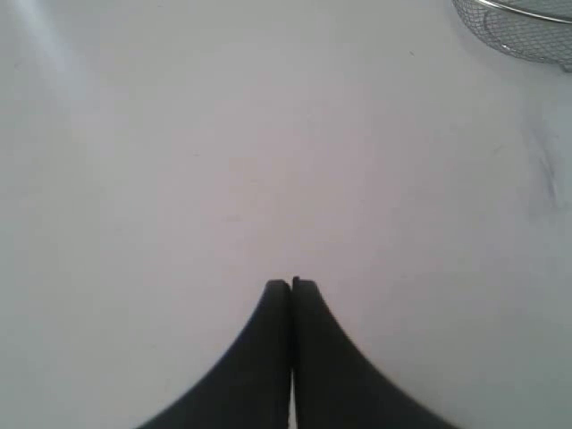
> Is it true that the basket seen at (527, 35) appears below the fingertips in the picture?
no
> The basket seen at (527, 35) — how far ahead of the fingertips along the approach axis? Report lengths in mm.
about 230 mm
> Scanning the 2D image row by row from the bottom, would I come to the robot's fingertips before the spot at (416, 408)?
no
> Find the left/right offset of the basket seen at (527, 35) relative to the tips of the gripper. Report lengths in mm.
169 mm right
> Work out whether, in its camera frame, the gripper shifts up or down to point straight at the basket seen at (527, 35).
up
